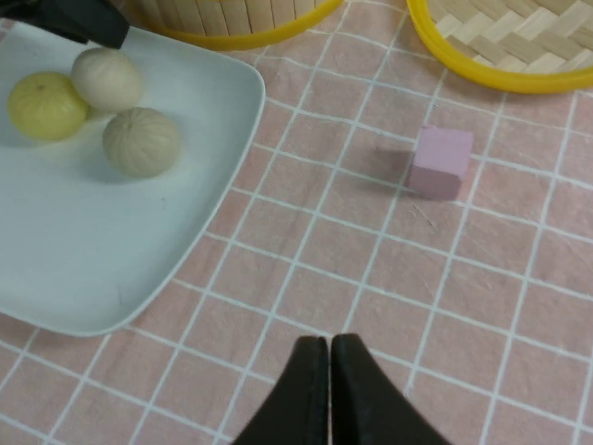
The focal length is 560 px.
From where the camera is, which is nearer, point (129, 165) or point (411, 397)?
point (411, 397)

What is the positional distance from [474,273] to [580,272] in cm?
6.5

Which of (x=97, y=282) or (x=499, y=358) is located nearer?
(x=499, y=358)

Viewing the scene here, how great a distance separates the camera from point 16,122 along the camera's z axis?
40.2 cm

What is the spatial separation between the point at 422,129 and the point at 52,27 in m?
0.250

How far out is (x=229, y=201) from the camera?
0.401 meters

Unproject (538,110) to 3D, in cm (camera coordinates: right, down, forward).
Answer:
(17.7, -8.2, 41.1)

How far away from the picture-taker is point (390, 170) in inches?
15.75

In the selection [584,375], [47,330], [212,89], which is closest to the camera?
[584,375]

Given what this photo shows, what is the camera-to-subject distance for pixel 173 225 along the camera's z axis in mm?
389

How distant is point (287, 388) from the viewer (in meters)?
0.091

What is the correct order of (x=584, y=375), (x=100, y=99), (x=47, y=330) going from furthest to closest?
(x=100, y=99) → (x=47, y=330) → (x=584, y=375)

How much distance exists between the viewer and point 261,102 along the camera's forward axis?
1.324ft

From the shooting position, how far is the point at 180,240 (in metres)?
0.382

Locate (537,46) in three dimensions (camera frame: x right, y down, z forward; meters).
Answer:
(0.180, -0.131, 0.420)

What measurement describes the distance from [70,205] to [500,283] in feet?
0.985

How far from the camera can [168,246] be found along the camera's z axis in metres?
0.382

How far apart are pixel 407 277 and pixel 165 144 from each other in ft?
0.615

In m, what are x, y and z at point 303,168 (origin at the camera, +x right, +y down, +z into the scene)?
(0.005, -0.039, 0.408)

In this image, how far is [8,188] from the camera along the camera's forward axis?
1.365 ft

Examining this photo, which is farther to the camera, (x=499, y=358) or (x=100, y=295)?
(x=100, y=295)

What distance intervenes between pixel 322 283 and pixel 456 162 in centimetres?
11.6

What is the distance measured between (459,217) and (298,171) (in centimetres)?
11.8
